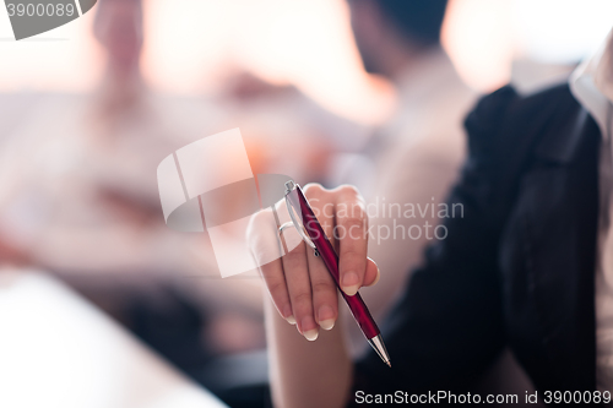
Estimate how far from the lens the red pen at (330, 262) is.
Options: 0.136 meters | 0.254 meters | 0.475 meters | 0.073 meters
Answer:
0.254 meters
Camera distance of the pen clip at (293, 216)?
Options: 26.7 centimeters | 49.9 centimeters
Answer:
26.7 centimeters
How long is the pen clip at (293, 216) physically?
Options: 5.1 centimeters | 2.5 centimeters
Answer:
5.1 centimeters
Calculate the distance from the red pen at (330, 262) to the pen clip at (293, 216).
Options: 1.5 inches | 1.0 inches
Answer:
1.5 inches
